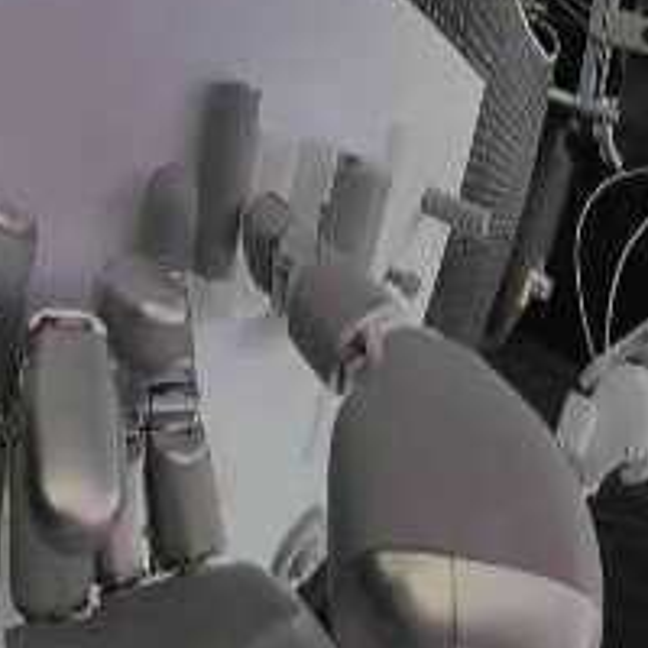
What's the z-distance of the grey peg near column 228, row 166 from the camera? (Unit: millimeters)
124
